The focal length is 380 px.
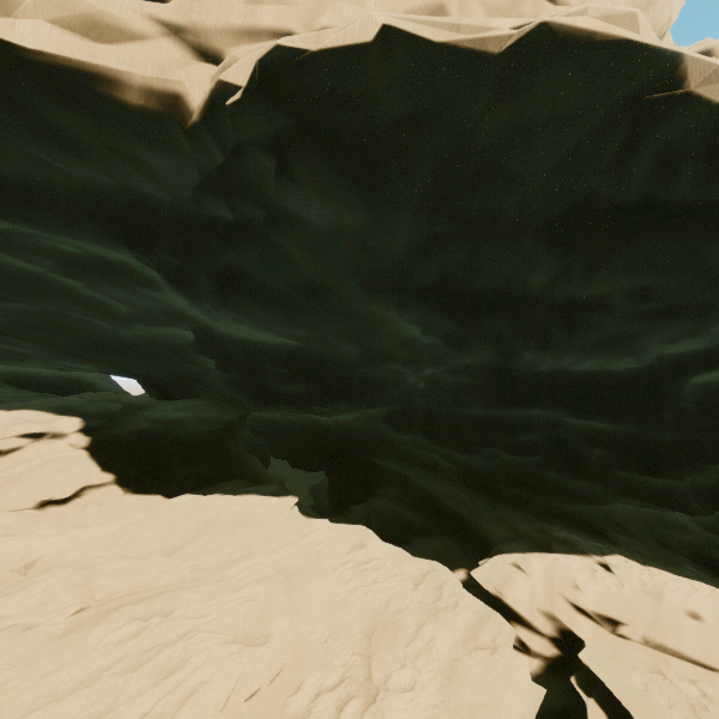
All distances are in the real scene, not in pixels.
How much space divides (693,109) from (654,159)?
0.59 m

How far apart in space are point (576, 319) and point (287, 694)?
710cm

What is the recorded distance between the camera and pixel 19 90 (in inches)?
218

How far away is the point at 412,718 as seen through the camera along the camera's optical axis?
2700 mm

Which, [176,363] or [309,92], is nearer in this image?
[309,92]

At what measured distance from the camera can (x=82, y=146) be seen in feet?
20.4

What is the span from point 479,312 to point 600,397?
350cm

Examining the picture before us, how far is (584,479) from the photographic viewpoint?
10.5m

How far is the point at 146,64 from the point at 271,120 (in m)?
2.11

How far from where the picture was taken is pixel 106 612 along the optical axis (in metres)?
3.58

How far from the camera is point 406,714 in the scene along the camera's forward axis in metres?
2.73

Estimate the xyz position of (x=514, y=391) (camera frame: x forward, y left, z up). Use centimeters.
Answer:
(847, -344, -71)

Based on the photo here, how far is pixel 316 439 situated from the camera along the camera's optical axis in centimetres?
1604

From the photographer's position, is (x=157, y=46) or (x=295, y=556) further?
(x=157, y=46)

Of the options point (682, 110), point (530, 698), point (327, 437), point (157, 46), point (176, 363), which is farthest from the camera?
point (327, 437)

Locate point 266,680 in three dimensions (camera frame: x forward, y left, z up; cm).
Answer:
(272, 66, -229)

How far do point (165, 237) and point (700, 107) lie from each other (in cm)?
835

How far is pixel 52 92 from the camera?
5582mm

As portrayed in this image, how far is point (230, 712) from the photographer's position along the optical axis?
8.16 ft

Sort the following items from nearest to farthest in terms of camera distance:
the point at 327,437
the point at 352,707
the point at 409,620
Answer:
the point at 352,707
the point at 409,620
the point at 327,437

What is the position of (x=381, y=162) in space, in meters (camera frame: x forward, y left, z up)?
(5.41, -0.31, 2.76)

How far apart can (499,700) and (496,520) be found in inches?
336

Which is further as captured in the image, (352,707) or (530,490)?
(530,490)
